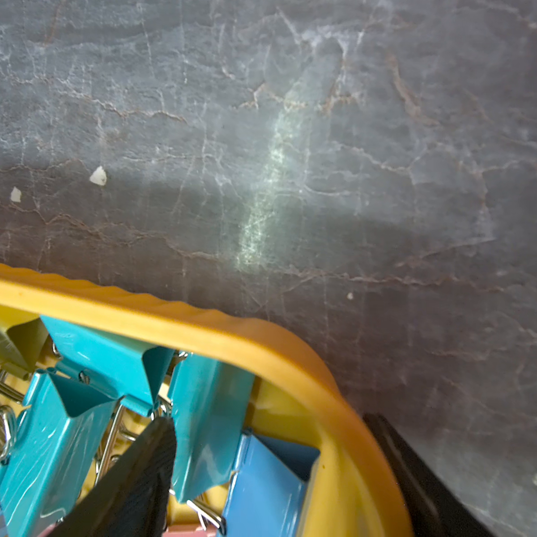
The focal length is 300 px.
<question>As seen by the hand camera, should the hand move up or down to line up on the teal wedge-shaped clip at 37,482?</question>
<answer>down</answer>
<question>How far must I push the gripper forward so the fingertips line up with the yellow clip at 14,334?</question>
<answer>~3.8 cm</answer>
<question>Could you tell me the side and height adjustment to line the gripper up with the yellow clip at 14,334?</question>
<answer>left by 10.7 cm, up by 0.6 cm</answer>
<question>Where is the teal wedge-shaped clip at 37,482 left-right relative to the gripper fingers, and how far?</question>
<answer>left by 8.4 cm</answer>
